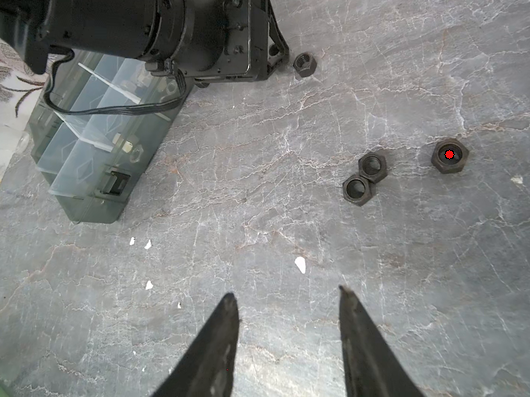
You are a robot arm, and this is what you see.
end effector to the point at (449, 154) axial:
0.11 meters
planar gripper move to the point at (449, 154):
0.12 meters right / 0.01 meters up
